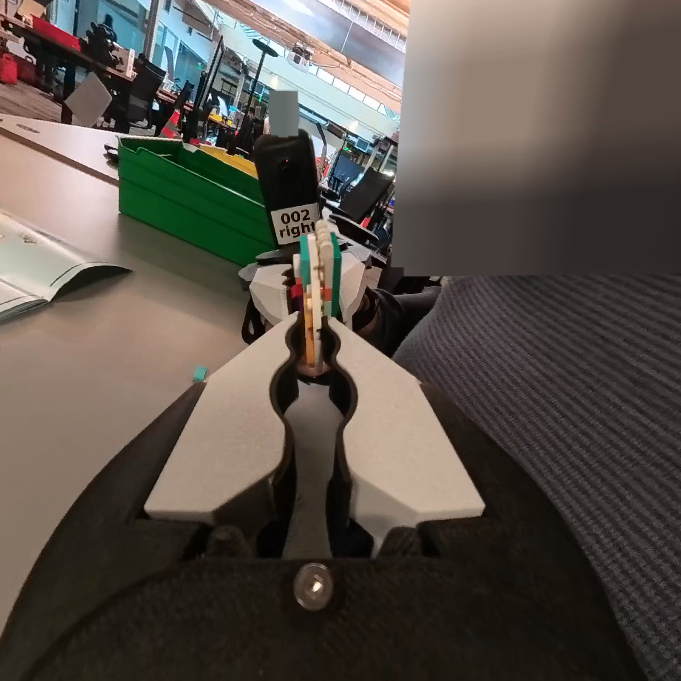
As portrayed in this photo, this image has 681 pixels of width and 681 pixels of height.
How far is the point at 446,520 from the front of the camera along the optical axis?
63 millimetres

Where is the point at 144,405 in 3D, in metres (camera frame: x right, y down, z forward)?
(-0.136, 0.045, 0.226)

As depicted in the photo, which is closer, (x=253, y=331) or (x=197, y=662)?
(x=197, y=662)

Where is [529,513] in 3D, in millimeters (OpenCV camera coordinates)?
(35, 32, 65)

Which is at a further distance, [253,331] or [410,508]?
[253,331]

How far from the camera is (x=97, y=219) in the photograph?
0.446 metres

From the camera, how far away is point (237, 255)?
21.00 inches

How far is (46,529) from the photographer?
0.143 m

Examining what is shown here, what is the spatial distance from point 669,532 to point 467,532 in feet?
0.307

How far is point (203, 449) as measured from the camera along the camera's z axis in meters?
0.073

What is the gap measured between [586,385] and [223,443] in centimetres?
14.9

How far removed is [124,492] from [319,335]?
8.4 centimetres

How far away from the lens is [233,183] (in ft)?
2.178

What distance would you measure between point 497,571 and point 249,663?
40 mm

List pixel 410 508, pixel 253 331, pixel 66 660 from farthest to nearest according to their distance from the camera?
pixel 253 331, pixel 410 508, pixel 66 660

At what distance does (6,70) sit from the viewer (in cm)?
417.2

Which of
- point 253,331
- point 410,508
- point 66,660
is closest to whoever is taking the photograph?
point 66,660

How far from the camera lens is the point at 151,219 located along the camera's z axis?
0.505m

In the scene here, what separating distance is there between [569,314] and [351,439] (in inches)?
5.28

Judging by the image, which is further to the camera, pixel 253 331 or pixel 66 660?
pixel 253 331

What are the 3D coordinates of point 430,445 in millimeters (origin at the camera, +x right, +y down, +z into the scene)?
(20, 24, 78)

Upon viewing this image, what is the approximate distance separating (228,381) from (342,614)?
0.063 metres

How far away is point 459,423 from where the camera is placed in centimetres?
8.5
